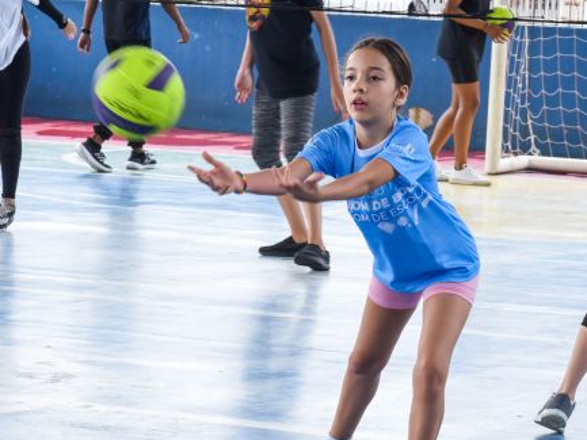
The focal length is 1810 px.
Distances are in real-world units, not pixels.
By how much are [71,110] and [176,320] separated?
11.0 metres

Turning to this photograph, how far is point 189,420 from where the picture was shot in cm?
626

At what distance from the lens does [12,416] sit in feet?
20.4

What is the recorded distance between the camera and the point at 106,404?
21.2 ft

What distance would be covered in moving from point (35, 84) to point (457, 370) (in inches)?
492

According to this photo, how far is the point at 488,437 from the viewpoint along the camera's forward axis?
20.3 feet

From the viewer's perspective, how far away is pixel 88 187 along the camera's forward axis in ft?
43.1

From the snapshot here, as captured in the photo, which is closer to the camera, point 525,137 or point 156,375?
point 156,375

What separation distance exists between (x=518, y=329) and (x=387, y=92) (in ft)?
10.7

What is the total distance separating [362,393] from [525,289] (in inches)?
161

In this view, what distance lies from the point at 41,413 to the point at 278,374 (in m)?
1.15

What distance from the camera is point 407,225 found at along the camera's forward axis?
17.0 feet

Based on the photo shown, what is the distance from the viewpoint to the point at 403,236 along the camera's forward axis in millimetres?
5184

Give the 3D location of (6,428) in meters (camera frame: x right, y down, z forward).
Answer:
(-0.96, 0.69, 6.02)

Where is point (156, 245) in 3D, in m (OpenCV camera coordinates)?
(-0.79, 0.15, 10.47)

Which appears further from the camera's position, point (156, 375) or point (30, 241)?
point (30, 241)

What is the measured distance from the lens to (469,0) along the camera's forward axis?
44.5 ft

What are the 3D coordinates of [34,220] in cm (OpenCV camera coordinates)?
(-162, 0, 1131)

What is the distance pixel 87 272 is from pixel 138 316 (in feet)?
3.93

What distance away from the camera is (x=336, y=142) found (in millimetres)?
5194

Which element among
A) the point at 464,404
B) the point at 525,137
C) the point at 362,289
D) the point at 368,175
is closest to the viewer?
the point at 368,175

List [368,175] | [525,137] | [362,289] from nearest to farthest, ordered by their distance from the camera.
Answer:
[368,175], [362,289], [525,137]

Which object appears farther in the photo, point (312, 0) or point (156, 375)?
point (312, 0)
